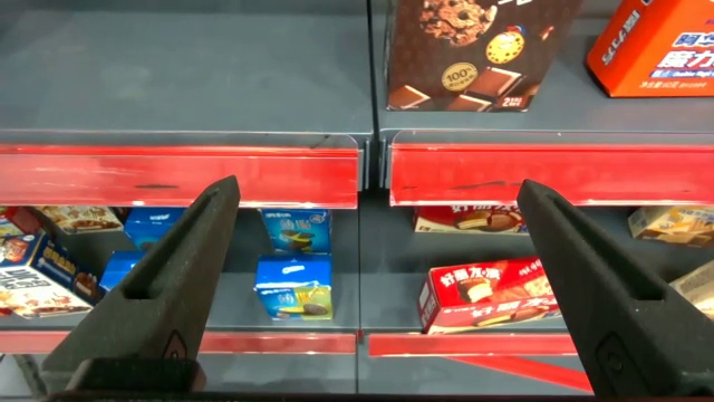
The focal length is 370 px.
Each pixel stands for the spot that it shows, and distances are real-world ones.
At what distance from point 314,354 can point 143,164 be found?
46.0cm

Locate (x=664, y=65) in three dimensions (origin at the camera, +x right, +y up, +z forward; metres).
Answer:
(0.185, 0.081, 0.216)

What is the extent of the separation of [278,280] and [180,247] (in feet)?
1.32

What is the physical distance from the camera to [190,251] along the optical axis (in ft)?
0.29

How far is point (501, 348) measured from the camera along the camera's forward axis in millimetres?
571

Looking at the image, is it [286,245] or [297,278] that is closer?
[297,278]

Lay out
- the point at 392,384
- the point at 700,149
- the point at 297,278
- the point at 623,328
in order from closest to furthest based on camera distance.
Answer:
the point at 623,328 → the point at 700,149 → the point at 297,278 → the point at 392,384

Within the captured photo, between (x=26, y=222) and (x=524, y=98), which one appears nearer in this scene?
(x=524, y=98)

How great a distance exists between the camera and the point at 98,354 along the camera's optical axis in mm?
64

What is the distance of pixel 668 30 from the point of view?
198mm

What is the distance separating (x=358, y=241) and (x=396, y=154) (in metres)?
0.44

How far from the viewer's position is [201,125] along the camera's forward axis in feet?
0.74

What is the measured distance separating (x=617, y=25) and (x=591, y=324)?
0.22 m

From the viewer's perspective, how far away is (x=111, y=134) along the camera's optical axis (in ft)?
0.72

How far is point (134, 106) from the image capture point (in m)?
0.24

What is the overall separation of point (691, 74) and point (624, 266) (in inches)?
8.57

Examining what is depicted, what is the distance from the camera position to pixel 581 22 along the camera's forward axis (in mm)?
291

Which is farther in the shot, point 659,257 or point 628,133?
point 659,257

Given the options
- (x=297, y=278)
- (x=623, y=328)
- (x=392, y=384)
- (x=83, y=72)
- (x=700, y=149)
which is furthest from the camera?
(x=392, y=384)

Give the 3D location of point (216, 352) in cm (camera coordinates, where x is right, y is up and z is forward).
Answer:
(-22.5, -24.7, 58.9)

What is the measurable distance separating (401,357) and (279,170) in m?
0.47

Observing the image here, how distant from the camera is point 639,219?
635 mm

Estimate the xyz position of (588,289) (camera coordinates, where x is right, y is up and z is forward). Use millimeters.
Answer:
(56, -22, 87)
